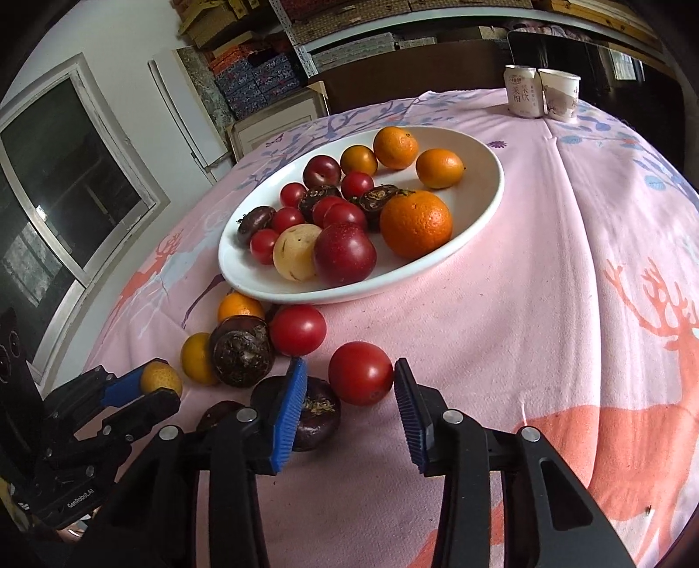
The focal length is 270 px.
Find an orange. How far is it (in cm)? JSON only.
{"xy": [416, 219], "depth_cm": 14.3}
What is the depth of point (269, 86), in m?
1.098
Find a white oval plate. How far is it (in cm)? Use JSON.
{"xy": [258, 277], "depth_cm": 20.1}
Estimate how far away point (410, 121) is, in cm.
38.5
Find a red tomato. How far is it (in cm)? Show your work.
Pixel: (360, 371)
Edge pixels: (360, 341), (360, 405)
Size in the image = 405 - 341 = 64 px
Actual size ≈ 2.9 cm
Depth = focal length * actual size / size in the image = 270 * 2.9 / 64 = 12.2 cm
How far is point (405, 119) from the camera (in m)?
0.399
